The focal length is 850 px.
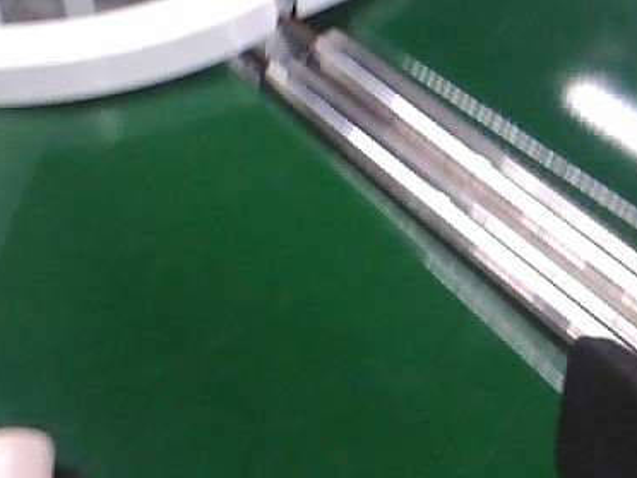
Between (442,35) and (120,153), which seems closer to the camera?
(120,153)

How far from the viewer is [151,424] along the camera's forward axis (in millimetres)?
397

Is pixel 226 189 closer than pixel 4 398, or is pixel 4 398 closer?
pixel 4 398

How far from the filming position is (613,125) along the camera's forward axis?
545 millimetres

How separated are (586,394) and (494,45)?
0.503m

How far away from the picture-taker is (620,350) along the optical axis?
0.124 metres

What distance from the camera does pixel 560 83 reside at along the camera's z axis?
22.49 inches

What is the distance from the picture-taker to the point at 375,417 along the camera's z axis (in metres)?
0.405

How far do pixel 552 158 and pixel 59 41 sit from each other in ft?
1.025

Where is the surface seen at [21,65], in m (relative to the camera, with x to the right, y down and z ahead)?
(-0.181, -0.105, 0.503)

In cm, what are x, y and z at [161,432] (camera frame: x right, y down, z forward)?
(-7.2, 8.9, 39.5)

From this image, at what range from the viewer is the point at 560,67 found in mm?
582

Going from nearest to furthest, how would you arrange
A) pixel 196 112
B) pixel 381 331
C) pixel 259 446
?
1. pixel 259 446
2. pixel 381 331
3. pixel 196 112

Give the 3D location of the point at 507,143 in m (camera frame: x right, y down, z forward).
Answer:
(0.117, -0.060, 0.532)

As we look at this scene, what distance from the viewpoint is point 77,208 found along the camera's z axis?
1.567 ft

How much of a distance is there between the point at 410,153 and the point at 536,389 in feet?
0.551

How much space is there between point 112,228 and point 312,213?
11.4cm

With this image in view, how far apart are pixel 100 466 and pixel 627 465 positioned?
31.4 cm

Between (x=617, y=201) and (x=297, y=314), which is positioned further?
(x=617, y=201)

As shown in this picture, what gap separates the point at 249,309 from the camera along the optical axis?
1.446 ft

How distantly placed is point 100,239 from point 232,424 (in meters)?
0.135

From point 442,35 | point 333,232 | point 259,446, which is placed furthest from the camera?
point 442,35

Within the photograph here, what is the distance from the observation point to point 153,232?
0.470 metres
